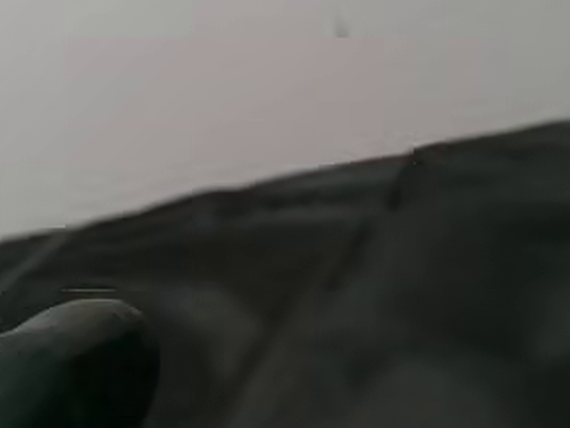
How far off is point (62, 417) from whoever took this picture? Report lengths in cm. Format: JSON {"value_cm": 7.5}
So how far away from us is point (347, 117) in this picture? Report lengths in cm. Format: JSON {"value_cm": 54.0}
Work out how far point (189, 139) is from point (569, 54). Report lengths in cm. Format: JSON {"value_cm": 26.0}
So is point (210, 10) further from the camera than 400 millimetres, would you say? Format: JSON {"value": true}
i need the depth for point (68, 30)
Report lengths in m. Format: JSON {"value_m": 0.570}
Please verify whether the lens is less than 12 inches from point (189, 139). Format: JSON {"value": false}
